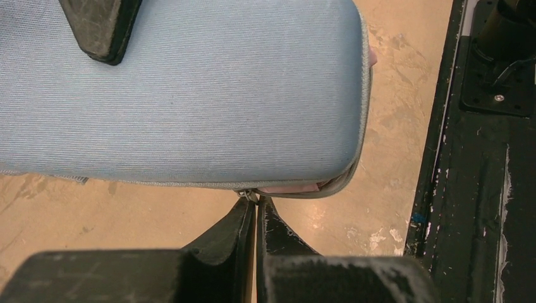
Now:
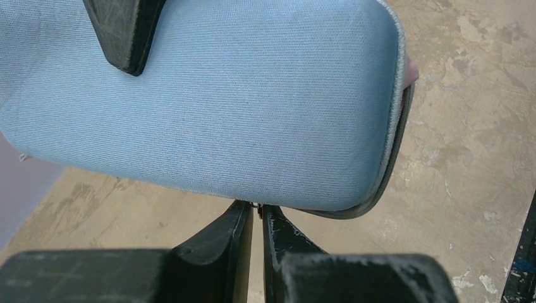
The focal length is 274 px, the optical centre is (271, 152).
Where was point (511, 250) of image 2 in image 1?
[409, 206]
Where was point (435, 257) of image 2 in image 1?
[357, 221]
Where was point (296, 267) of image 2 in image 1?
on the gripper
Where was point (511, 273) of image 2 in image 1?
[410, 225]
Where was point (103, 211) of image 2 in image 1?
[1, 226]
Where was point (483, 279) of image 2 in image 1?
[392, 232]
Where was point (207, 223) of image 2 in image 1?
[141, 220]
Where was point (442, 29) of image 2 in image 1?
hidden
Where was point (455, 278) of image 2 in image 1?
[373, 235]
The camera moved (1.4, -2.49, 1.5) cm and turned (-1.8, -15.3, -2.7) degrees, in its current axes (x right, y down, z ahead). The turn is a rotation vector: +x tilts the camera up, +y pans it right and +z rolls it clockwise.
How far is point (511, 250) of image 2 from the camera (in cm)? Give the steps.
Same point in image 1: (409, 206)
Lens distortion: small
Without the rotation = (409, 206) rotated by (1.8, 15.3, 2.7) degrees = (513, 217)
Disparity in y = 217 - 250 = -33 px
Pixels from centre = 217 - 152 = 65 px
Depth = (focal length · move down - pixels from centre · move ahead) / disparity = (274 · (-2.49) - 65 · 1.5) / (-33) = (-682.26 - 97.5) / (-33) = -779.76 / (-33) = 23.6 cm
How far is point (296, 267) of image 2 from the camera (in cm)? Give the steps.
Same point in image 1: it moves with the camera, so can't triangulate
Depth ≈ 3.2 cm
